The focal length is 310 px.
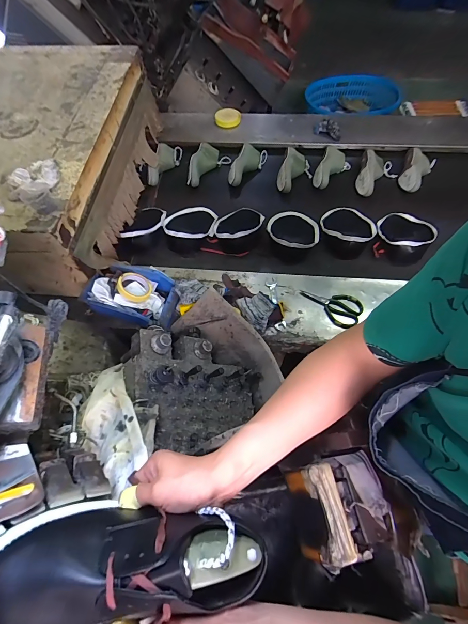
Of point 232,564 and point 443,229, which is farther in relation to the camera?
point 443,229

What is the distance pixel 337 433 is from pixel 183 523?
242mm

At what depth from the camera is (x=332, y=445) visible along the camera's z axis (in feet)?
1.45

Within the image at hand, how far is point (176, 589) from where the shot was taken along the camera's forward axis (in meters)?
0.26

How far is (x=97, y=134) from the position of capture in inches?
34.42

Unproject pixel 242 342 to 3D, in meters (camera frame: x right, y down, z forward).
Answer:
(0.022, 0.084, 0.837)

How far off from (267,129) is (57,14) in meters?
0.94

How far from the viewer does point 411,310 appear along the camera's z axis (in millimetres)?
322

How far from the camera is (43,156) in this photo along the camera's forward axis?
32.61 inches

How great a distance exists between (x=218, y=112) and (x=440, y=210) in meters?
0.99

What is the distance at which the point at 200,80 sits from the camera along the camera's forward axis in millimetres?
1341

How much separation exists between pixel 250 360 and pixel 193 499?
0.54 meters

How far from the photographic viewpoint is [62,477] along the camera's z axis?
1.156 ft

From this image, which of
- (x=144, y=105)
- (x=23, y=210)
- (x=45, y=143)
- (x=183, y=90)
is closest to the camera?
(x=23, y=210)

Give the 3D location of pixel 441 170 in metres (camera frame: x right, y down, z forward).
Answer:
(0.831, -0.564, 1.222)

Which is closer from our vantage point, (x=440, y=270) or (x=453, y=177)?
(x=440, y=270)

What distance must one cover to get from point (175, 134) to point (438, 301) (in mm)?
1324

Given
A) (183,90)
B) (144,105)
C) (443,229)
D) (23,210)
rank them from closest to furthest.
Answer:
(23,210), (443,229), (144,105), (183,90)

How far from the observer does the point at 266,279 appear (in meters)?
0.98

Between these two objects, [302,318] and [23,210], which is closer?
[23,210]

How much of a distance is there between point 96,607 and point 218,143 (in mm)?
1437

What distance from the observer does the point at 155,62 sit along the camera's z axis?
1376mm

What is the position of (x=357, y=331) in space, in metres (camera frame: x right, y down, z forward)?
(0.167, 0.026, 0.414)
